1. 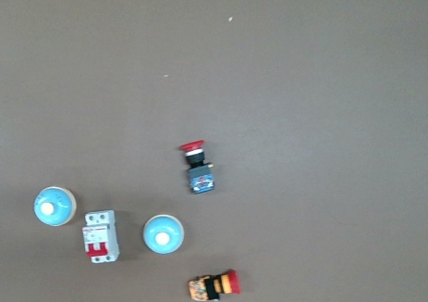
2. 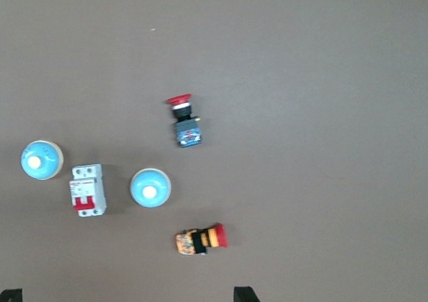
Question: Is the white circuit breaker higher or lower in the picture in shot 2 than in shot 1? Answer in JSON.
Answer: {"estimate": "higher"}

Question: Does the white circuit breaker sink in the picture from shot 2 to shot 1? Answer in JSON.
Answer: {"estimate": "yes"}

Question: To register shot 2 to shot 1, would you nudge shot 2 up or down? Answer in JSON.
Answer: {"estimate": "down"}

